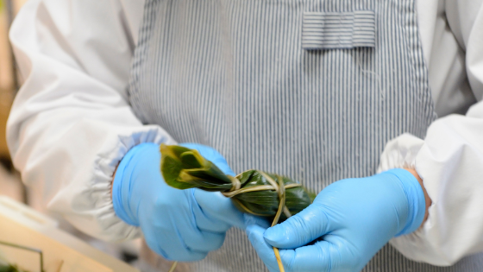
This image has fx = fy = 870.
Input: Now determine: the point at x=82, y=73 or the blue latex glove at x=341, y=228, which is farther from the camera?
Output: Looks like the point at x=82, y=73.
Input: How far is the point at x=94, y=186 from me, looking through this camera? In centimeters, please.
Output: Somewhere near 85.7 cm.
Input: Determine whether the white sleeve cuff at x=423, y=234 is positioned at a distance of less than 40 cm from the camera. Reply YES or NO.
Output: NO
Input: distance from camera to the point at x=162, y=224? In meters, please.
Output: The depth is 0.816 m.
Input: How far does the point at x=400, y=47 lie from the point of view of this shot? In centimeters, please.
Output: About 79.7 cm from the camera.
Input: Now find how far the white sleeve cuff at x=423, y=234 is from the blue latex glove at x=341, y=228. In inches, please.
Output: Estimated: 3.6 in.
